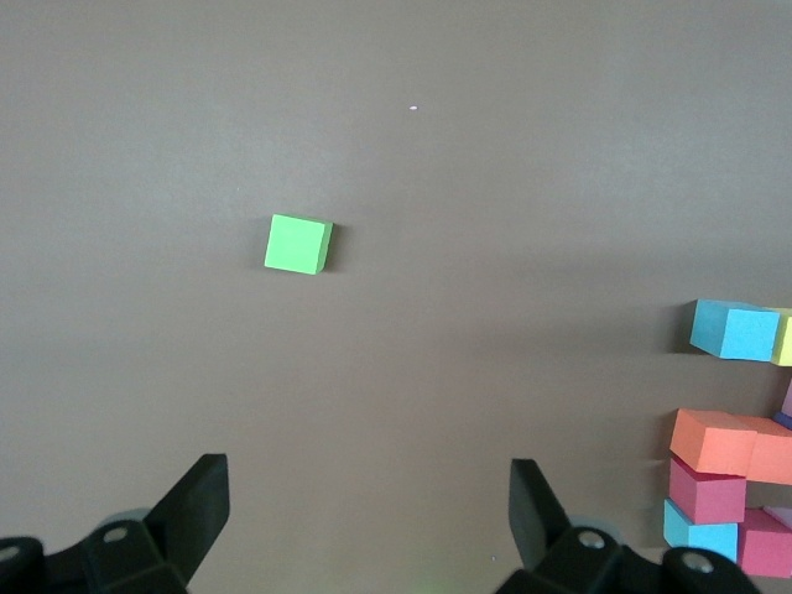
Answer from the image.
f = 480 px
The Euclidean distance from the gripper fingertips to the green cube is 41.0 centimetres.
